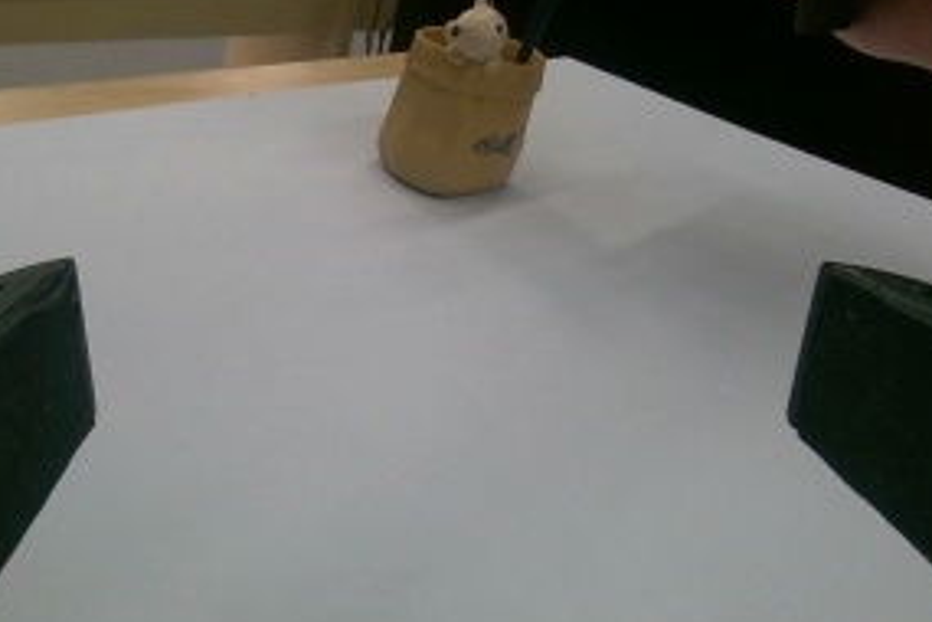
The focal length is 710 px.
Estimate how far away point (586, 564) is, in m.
0.21
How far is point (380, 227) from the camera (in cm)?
36.0
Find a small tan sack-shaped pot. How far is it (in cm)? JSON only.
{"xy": [449, 142], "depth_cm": 38.1}
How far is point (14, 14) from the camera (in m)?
1.48
